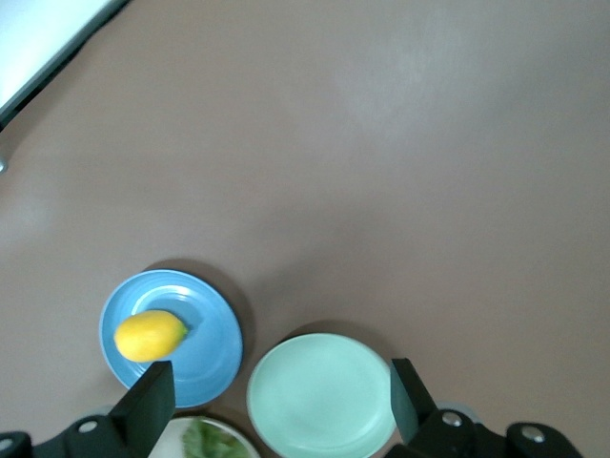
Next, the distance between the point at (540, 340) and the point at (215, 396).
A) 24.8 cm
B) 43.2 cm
B
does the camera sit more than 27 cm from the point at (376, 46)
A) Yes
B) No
A
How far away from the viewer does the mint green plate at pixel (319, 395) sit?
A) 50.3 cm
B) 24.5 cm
A
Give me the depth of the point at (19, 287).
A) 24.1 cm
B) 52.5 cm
B
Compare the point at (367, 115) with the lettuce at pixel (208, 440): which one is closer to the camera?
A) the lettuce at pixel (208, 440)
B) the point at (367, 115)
B
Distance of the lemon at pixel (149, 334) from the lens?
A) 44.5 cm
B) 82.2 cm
A
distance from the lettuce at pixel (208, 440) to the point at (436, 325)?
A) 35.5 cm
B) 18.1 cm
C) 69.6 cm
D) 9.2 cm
A
